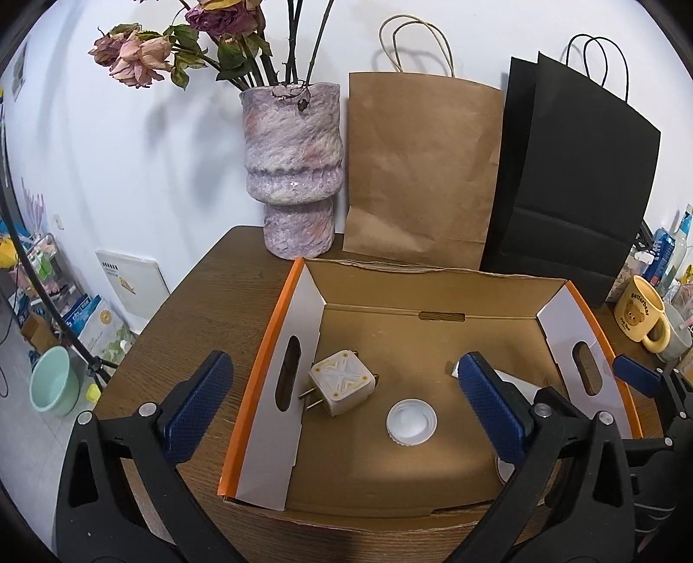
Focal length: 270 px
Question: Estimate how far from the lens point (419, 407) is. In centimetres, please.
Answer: Point (419, 407) sits 19.4 centimetres from the camera.

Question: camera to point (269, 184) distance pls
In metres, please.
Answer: In this image, the depth of point (269, 184) is roughly 0.294 metres.

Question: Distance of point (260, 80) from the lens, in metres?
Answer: The camera sees point (260, 80) at a depth of 0.230 metres.

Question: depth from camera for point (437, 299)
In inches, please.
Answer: The distance between the lens and point (437, 299) is 11.2 inches.

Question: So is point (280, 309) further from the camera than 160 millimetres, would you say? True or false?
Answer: True

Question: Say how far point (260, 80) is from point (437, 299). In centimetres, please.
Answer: The estimated distance from point (437, 299) to point (260, 80) is 32.0 centimetres.

